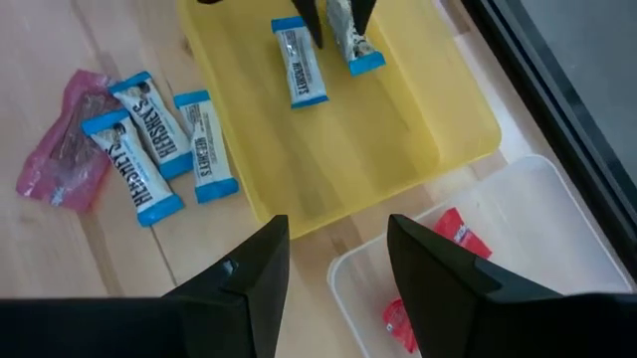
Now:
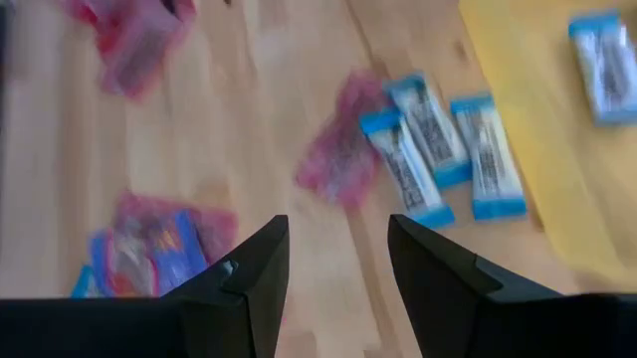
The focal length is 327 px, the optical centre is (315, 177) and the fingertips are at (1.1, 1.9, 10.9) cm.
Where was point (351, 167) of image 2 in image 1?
[80, 170]
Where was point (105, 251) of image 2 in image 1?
out of view
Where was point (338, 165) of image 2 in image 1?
[66, 170]
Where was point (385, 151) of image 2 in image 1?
[109, 152]
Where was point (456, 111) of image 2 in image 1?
[179, 106]
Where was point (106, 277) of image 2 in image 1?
out of view
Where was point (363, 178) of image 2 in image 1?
[93, 180]
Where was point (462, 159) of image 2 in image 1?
[184, 152]
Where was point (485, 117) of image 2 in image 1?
[201, 110]
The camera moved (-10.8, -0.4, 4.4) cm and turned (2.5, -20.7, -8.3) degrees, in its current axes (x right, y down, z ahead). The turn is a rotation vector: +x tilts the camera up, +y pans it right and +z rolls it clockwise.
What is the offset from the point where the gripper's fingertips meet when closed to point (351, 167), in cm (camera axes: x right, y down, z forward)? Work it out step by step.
In image 1: (80, 170)
Lens distortion: small
Corrected for the turn = (80, 170) rotated by (-2.5, 20.7, 8.3) degrees = (229, 164)
Shift in x = 229 - 351 = -122 px
Pixels from centre = 229 - 315 = -86 px
Depth = (focal length * move right - pixels from centre * move ahead) / shift = (327 * (-10.8) - (-86) * 4.4) / (-122) = (-3531.6 - (-378.4)) / (-122) = -3153.2 / (-122) = 25.8 cm
Right of the camera = (x - centre x) * depth / focal length = (351 - 315) * 25.8 / 327 = 2.8 cm
Down from the camera = (y - centre y) * depth / focal length = (167 - 177) * 25.8 / 327 = -0.8 cm
From the fingertips = (right, down, depth) - fingertips = (2.8, -0.8, 25.8) - (1.1, 1.9, 10.9) = (1.7, -2.7, 14.9) cm
Between the fingers? no
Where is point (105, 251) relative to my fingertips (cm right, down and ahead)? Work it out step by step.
In image 1: out of view, so can't triangulate
Estimated depth ~ 24.7 cm
Right of the camera ~ -16.1 cm
Down from the camera ~ 5.6 cm
From the fingertips = (right, down, depth) - fingertips = (-16.1, 5.6, 24.7) - (1.1, 1.9, 10.9) = (-17.2, 3.7, 13.8) cm
Between the fingers? no
